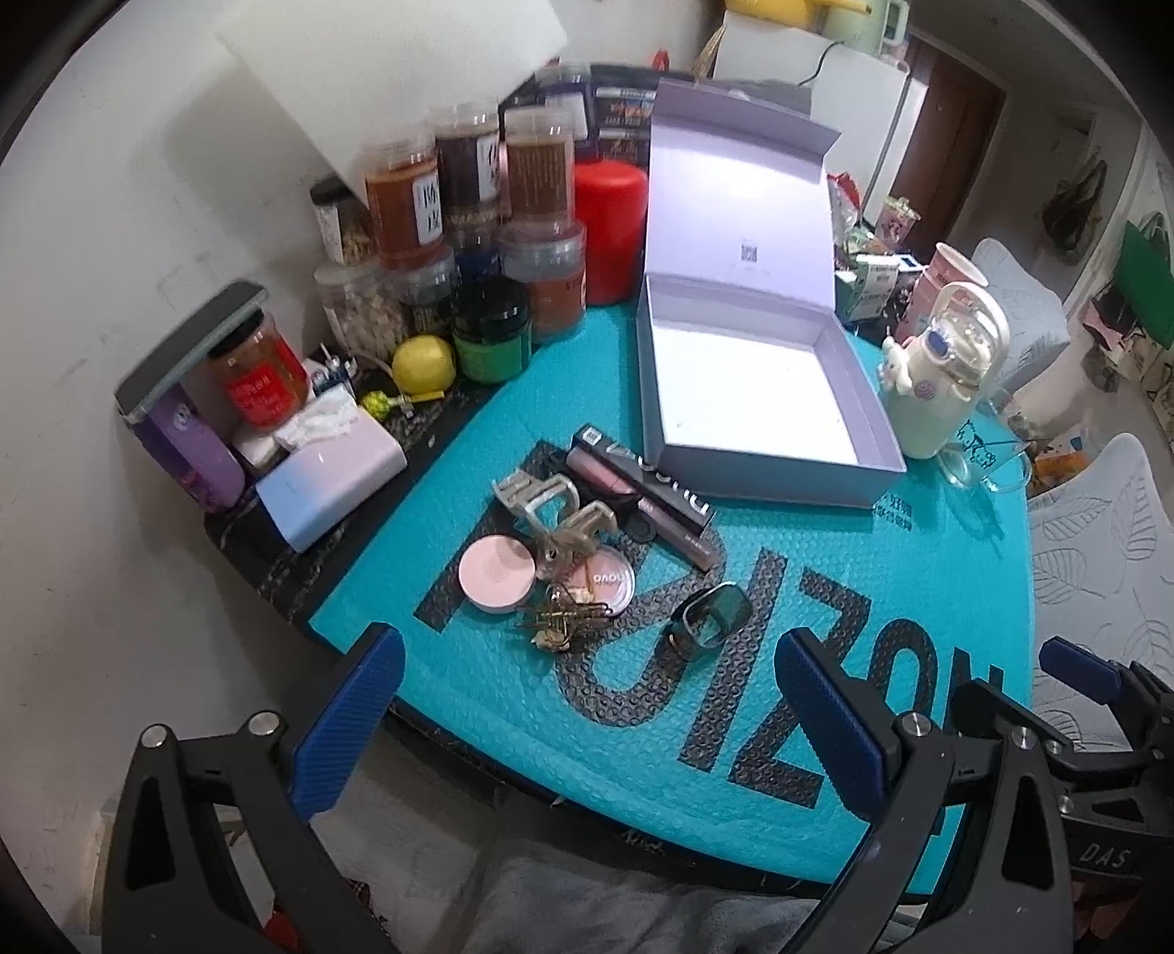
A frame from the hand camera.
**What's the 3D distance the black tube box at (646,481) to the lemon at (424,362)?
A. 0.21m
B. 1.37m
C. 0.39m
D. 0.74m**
A

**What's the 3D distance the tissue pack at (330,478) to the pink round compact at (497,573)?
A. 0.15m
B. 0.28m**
A

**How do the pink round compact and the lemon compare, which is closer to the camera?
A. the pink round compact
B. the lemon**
A

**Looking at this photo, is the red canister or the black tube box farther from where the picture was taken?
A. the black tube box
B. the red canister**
B

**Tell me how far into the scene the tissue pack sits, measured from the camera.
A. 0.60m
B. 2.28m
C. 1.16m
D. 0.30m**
D

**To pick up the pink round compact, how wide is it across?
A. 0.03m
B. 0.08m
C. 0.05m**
C

